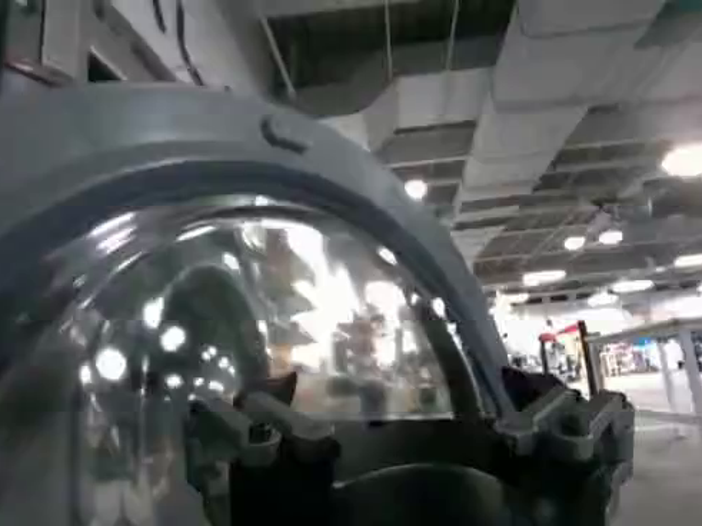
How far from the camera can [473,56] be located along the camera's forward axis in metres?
5.040

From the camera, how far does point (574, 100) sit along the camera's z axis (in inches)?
198.87

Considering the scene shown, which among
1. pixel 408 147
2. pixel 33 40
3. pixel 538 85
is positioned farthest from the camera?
pixel 408 147

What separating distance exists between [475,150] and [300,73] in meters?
2.441

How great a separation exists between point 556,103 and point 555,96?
0.145m

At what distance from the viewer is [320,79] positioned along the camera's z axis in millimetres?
5271

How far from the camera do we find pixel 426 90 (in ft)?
17.758

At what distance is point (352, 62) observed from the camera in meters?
5.288

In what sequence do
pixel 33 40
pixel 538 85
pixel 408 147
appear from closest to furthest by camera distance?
pixel 33 40 → pixel 538 85 → pixel 408 147

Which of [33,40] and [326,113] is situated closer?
[33,40]

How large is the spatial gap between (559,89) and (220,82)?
11.347 ft

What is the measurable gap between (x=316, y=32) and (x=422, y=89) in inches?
51.55

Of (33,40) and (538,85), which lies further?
(538,85)

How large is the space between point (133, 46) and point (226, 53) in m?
3.543

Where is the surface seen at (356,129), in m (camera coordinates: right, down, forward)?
(0.075, -1.531, 5.439)

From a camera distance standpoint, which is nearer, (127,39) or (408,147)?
(127,39)

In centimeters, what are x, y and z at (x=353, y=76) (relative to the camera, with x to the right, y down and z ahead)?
(4.0, -205.6, 523.0)

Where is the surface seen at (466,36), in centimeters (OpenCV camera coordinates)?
(126.9, -247.3, 508.7)

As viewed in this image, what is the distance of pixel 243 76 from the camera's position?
410.0 centimetres

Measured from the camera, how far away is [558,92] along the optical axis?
487.0 centimetres

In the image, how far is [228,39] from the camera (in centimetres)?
381.7

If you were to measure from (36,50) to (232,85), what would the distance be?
3.650 metres

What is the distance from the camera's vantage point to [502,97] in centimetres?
498.2
